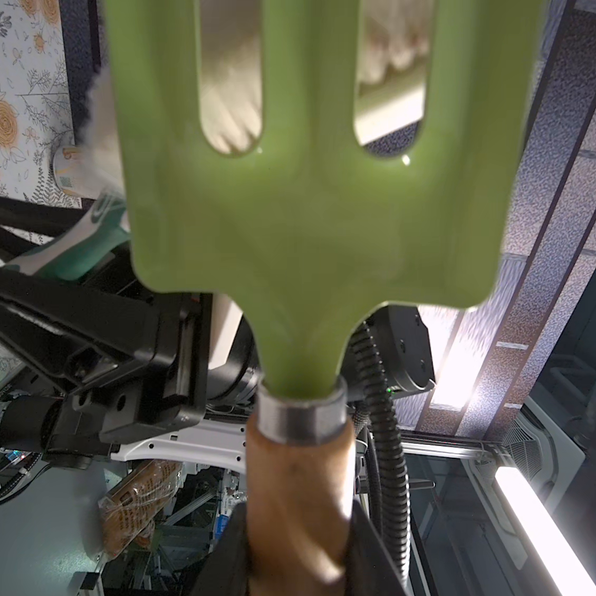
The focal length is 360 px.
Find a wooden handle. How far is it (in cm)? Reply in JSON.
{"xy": [299, 478], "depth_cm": 7.3}
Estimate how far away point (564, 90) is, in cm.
56.5
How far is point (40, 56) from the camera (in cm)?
44.0
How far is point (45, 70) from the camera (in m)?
0.450
